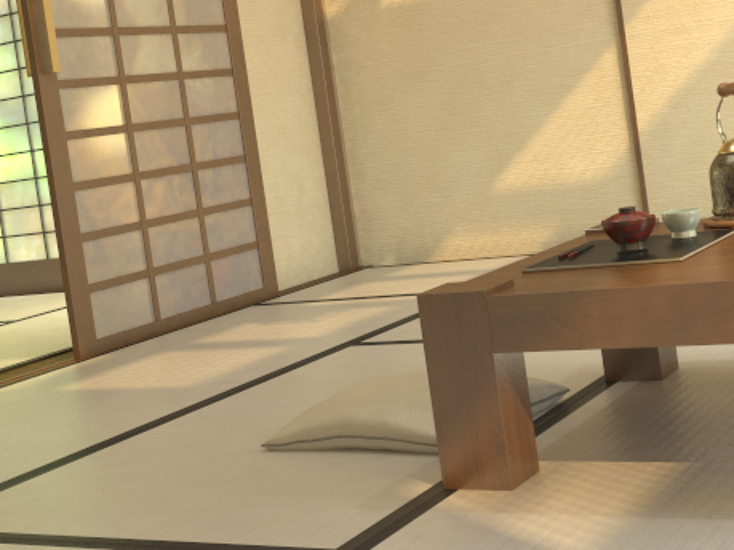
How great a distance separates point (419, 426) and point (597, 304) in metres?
0.60

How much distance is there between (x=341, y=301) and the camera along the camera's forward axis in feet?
17.9

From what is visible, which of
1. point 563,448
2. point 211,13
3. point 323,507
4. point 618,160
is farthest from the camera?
point 618,160

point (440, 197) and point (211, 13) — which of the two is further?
point (440, 197)

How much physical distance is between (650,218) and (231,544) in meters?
1.01

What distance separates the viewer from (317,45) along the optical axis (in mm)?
6509

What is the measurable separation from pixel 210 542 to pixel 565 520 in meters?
0.58

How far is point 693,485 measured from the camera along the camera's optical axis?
2.41m

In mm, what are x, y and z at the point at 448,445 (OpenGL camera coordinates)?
(140, -298, -2547)

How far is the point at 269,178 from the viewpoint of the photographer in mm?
6174

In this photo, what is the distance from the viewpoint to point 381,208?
6609 mm

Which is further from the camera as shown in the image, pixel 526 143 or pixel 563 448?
pixel 526 143

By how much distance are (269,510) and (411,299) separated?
270 centimetres

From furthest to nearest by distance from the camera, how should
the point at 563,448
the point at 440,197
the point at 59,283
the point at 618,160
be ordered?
the point at 59,283 → the point at 440,197 → the point at 618,160 → the point at 563,448

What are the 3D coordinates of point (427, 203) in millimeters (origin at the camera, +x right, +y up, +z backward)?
(271, 324, -6494)

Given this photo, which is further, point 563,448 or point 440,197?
point 440,197

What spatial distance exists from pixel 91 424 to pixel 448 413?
1.36m

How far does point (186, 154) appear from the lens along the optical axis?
547 centimetres

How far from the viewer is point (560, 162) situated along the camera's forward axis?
6173 mm

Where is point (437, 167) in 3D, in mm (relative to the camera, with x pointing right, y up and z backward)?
(313, 487, -6443)

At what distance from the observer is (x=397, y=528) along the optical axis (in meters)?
2.36

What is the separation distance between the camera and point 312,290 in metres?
5.95

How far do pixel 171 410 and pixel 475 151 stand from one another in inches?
118
